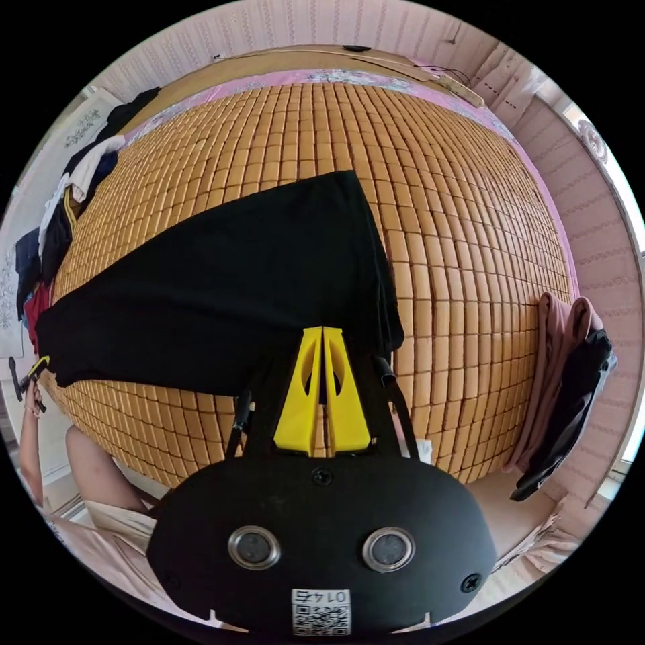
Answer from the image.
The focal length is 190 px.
(1) From point column 489, row 340, how far is point column 400, row 302 (cm)?
Solution: 14.2 cm
(2) Need the closer of point column 279, row 493 and point column 489, row 340 to the camera.
Solution: point column 279, row 493
(3) What's the camera depth reading for point column 216, row 224 (cm)?
Solution: 17.9 cm
(4) What's the distance from my viewpoint to point column 337, row 165 (cm)?
Solution: 19.1 cm
(5) how far away is point column 400, row 302 from the camera in this shot
Answer in cm.
Solution: 18.4 cm
